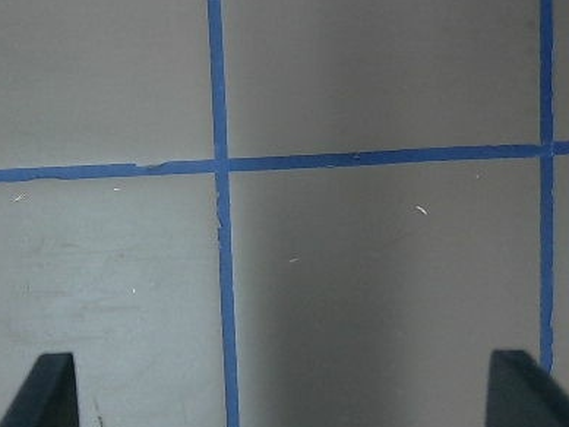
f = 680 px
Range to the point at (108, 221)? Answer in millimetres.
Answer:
499 millimetres
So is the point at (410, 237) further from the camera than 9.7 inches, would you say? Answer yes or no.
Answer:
yes
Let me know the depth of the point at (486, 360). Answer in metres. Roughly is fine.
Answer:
0.53 metres
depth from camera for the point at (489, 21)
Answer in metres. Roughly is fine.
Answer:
0.51 metres
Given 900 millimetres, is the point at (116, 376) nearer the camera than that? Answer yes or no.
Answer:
yes
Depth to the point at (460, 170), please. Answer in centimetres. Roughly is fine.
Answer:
52 centimetres
